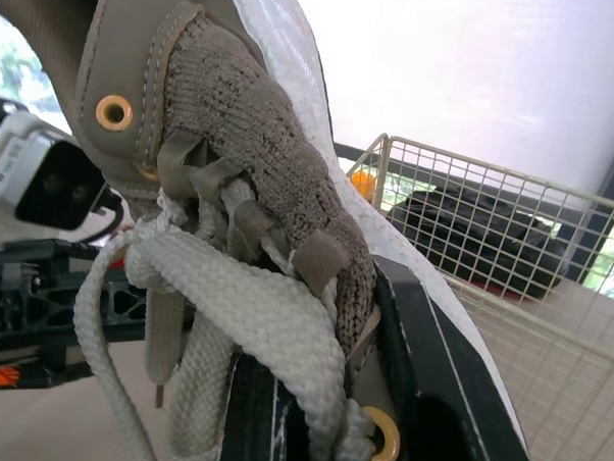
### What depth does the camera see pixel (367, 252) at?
76 mm

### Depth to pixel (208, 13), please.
93 mm

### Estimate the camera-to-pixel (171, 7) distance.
89 mm

